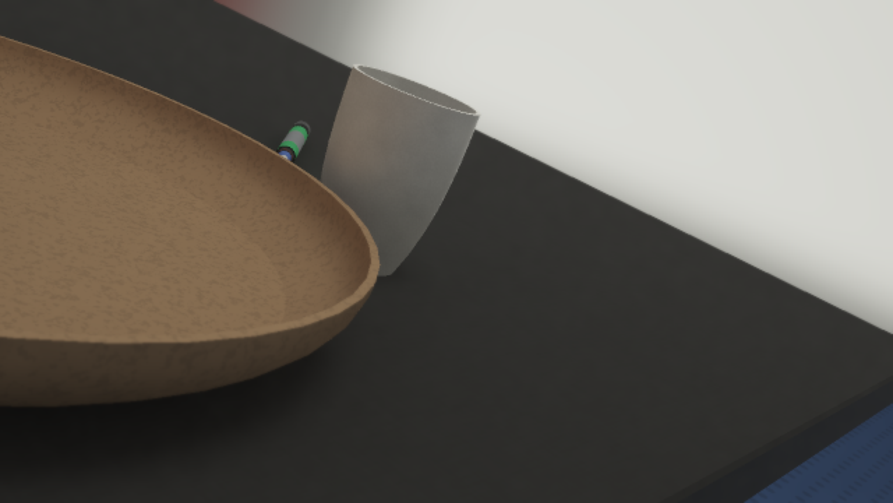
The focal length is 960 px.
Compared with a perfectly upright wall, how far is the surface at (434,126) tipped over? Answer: 0 degrees
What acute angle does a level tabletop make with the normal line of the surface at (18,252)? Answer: 90 degrees
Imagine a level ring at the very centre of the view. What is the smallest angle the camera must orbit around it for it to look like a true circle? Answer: 76 degrees
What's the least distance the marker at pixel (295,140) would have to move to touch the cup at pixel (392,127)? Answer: 8.6 cm
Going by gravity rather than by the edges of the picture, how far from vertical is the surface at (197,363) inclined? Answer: 12 degrees
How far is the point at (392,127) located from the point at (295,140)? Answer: 18.1 cm
